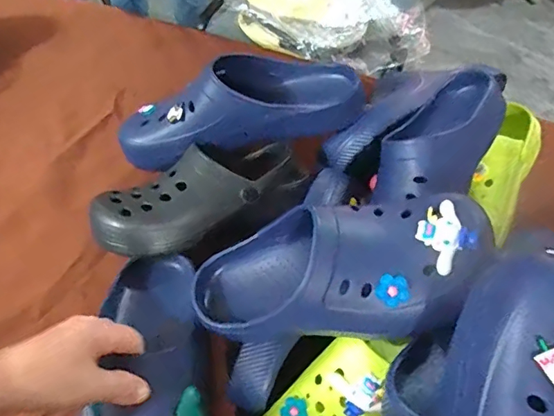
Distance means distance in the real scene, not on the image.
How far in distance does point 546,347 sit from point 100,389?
30.1 cm

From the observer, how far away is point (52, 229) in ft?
1.906

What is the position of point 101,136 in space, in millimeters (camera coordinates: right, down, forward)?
(-245, -99, 656)

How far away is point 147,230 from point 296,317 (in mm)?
215

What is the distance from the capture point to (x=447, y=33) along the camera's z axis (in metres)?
2.021

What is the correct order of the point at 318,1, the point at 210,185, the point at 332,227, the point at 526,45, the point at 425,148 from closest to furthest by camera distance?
the point at 332,227 → the point at 425,148 → the point at 210,185 → the point at 318,1 → the point at 526,45

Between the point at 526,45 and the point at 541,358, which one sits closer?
the point at 541,358

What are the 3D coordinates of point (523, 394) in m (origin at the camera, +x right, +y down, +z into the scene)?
(0.138, 0.104, 0.274)

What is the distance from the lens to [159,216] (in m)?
0.518

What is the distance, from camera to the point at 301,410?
1.398 ft

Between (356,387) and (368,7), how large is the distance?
95.6cm

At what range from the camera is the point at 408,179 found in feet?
1.551

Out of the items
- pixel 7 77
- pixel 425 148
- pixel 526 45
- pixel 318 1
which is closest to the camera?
pixel 425 148

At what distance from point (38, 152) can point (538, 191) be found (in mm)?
685

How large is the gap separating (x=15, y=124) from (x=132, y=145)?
224mm

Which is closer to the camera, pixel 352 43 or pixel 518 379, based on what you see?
pixel 518 379

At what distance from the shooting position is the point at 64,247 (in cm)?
56.8

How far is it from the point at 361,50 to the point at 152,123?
721 millimetres

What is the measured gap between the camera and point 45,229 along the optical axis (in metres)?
0.581

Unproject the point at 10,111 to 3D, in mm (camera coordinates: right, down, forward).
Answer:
(-398, -144, 696)

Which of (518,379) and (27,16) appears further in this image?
(27,16)

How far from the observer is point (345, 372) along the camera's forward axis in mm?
428

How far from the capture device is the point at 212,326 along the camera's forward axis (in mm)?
408
